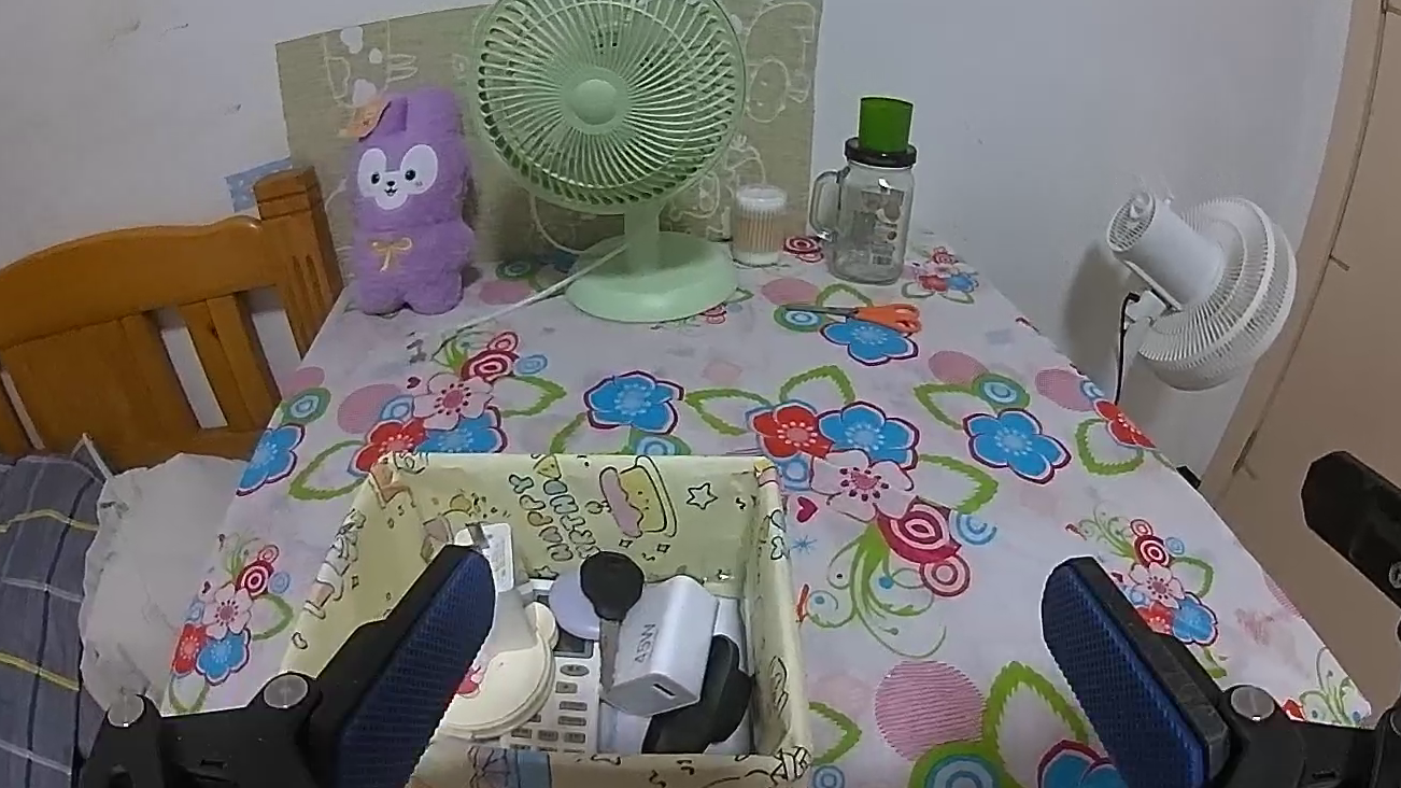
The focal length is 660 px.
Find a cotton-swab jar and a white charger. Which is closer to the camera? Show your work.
Cotton-swab jar: pixel (759, 205), depth ≈ 68.0 cm
White charger: pixel (669, 628), depth ≈ 27.3 cm
Comparison: 27.3 < 68.0
Closer to the camera: white charger
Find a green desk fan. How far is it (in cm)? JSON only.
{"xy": [609, 69], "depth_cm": 43.7}
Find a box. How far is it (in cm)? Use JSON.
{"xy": [705, 516], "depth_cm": 31.2}
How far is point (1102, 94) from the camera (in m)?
0.777
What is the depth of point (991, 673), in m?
0.310
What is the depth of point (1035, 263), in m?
0.906
